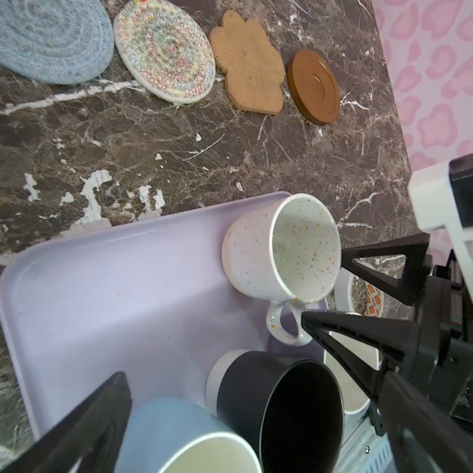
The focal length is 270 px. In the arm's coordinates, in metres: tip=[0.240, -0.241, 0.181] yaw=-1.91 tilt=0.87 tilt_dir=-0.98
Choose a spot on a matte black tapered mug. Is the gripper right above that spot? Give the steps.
Matte black tapered mug: at (293, 434)
Where the gripper would land: (136, 334)
Gap right in the picture ≈ 0.123 m
Gap up in the picture ≈ -0.083 m
Picture right, in the arm's axes = (cos(yaw), sin(yaw)) = (cos(-1.91), sin(-1.91)) = (-0.333, -0.943)
Picture up, in the arm's axes = (-sin(yaw), cos(yaw)) = (0.943, -0.333)
Move = gap right × picture right + gap up × picture up = 0.123 × (-0.333, -0.943) + (-0.083) × (0.943, -0.333) = (-0.119, -0.088) m
New position = tip + move = (0.240, -0.241) + (-0.119, -0.088) = (0.121, -0.329) m
Length of the move = √((-0.119)² + (-0.088)²) = 0.148 m
Lined up (within 0.02 m)? 0.148 ≥ 0.02, so no
